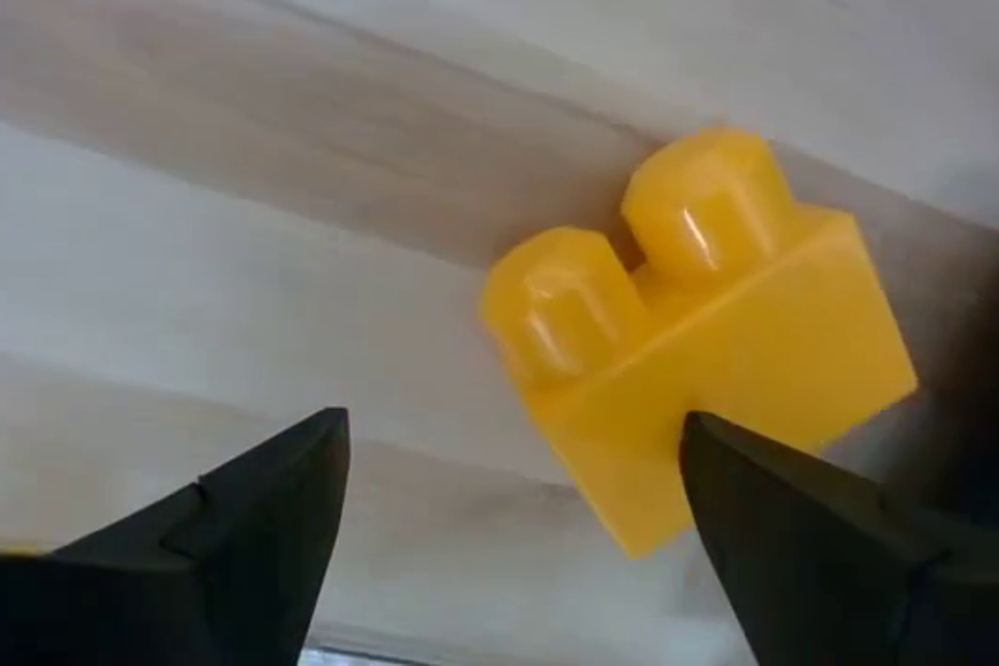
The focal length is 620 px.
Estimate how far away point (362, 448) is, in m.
0.134
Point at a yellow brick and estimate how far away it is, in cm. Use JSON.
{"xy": [706, 337], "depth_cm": 10.6}
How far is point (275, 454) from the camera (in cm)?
8.5
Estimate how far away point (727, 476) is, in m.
0.091
